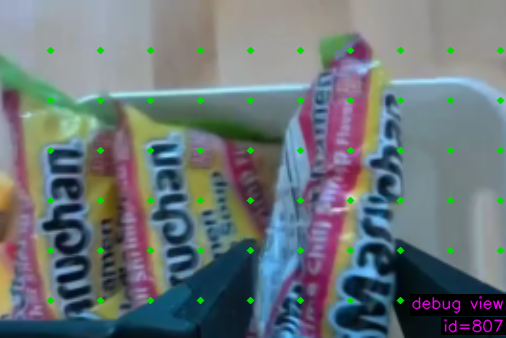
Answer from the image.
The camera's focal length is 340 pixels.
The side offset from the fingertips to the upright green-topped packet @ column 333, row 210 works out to 0.2 centimetres right.
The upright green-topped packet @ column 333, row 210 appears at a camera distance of 9.4 centimetres.
